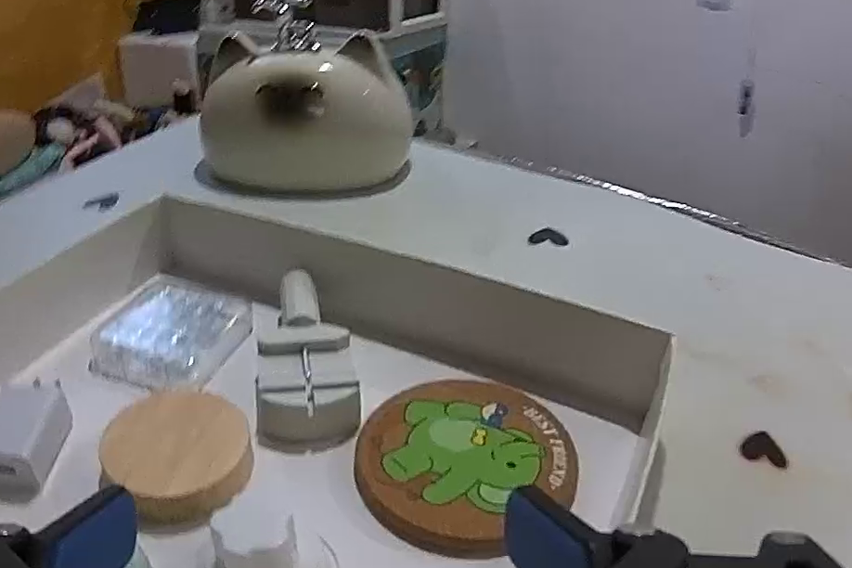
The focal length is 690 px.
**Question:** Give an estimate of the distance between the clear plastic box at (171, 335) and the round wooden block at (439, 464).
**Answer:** about 7 inches

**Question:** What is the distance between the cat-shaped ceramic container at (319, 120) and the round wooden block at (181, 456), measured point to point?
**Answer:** about 12 inches

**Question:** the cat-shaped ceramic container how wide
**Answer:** about 4 inches

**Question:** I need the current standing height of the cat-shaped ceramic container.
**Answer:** about 4 inches

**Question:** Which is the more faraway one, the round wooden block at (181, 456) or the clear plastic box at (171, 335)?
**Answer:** the clear plastic box

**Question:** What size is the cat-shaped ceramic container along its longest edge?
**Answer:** about 7 inches

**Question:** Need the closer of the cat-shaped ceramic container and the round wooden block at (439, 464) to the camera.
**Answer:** the round wooden block

